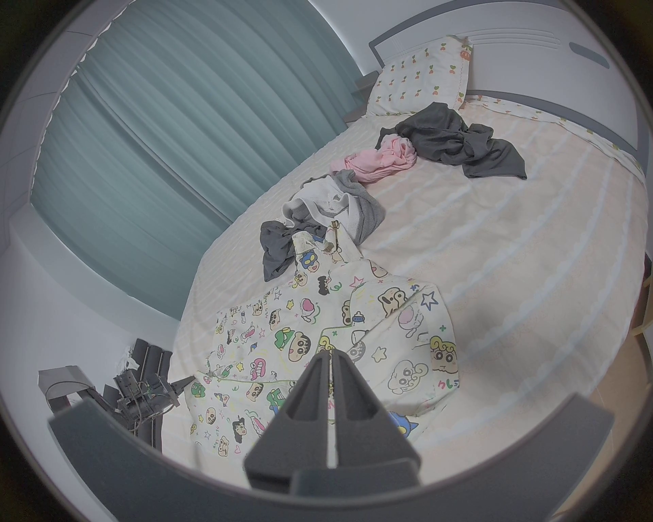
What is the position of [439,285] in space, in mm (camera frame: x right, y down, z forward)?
(164, 36, 225)

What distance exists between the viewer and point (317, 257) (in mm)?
385

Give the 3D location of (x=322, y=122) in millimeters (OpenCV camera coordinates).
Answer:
(-26, -1102, 1183)

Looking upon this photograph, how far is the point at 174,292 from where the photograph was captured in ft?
5.36

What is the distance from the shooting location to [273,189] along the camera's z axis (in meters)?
1.08

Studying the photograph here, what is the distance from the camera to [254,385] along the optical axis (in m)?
0.30

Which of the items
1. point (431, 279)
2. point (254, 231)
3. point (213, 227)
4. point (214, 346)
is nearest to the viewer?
point (431, 279)

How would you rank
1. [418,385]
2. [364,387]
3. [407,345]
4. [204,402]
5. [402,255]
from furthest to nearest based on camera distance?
1. [204,402]
2. [402,255]
3. [407,345]
4. [418,385]
5. [364,387]

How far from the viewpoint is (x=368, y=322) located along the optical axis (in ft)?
0.85

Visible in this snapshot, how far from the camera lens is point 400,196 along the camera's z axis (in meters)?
0.38

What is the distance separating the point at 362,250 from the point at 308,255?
0.397ft

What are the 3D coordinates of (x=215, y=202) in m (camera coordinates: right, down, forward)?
(-0.922, -0.489, 1.281)

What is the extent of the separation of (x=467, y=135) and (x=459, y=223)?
8.44 inches

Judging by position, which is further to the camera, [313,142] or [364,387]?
[313,142]

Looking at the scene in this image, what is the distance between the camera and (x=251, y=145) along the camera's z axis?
1.13 meters

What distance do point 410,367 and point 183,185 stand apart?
171.2cm

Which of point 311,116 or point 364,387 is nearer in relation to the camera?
point 364,387

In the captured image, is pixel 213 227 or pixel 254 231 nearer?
pixel 254 231

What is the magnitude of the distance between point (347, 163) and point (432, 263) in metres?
0.36

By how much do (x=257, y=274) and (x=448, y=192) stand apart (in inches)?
21.99

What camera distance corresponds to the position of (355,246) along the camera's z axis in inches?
13.11

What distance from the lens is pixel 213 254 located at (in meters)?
1.08

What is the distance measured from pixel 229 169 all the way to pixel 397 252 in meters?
1.43
